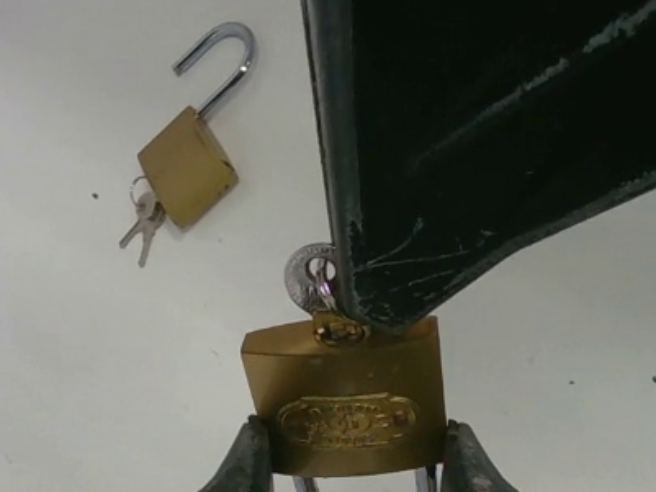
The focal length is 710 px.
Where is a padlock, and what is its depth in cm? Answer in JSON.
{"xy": [345, 386], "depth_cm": 13.5}
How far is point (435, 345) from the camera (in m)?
0.135
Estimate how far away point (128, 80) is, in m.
0.506
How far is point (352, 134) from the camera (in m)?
0.090
